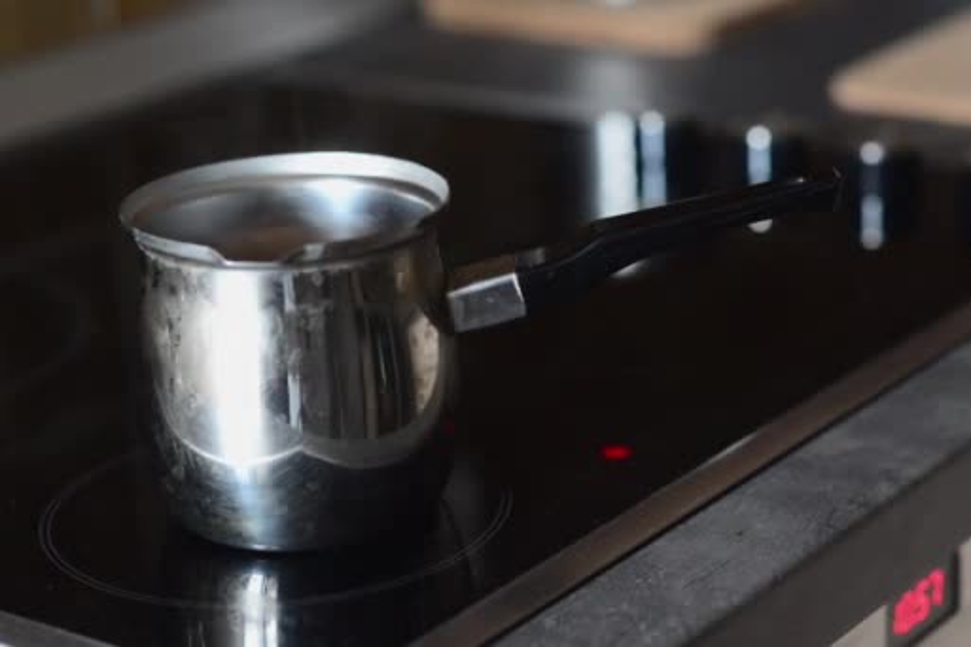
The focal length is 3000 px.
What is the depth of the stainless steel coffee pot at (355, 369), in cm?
81.4
